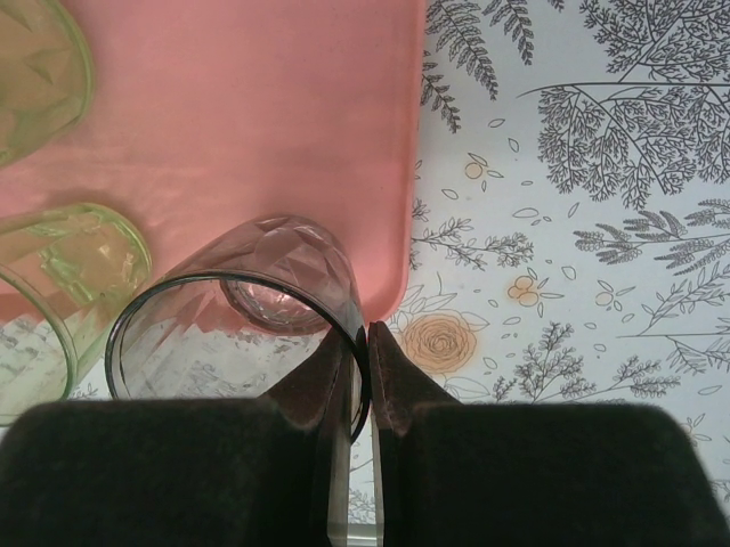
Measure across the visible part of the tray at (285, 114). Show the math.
Real size ≈ 15.6 cm
Opposite edges: (62, 137), (412, 161)
Size in pixels = √((412 - 62)² + (161 - 137)²) = 351 px
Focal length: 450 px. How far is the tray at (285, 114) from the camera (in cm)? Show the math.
Distance from the camera = focal length × real size / size in pixels = 450 × 15.6 / 351 = 20.0 cm
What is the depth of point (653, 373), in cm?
23.9
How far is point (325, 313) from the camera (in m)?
0.118
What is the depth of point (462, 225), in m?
0.208
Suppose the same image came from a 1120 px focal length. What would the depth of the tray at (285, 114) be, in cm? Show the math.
Distance from the camera = focal length × real size / size in pixels = 1120 × 15.6 / 351 = 49.8 cm
